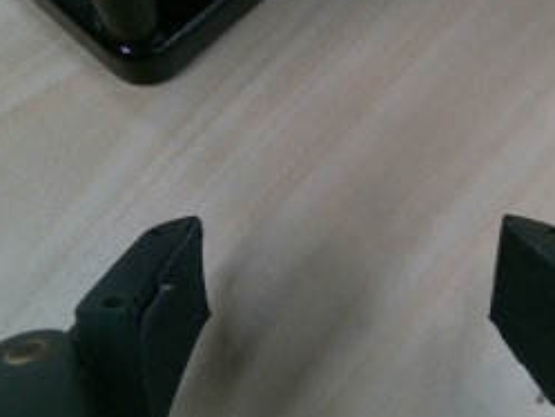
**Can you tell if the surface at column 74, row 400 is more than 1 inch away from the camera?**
yep

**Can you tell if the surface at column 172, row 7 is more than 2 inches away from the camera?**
yep

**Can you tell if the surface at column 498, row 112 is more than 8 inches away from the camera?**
nope

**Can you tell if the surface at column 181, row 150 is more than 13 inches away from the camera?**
nope

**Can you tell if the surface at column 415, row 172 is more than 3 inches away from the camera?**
yep

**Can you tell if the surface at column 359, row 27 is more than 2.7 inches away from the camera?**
yep

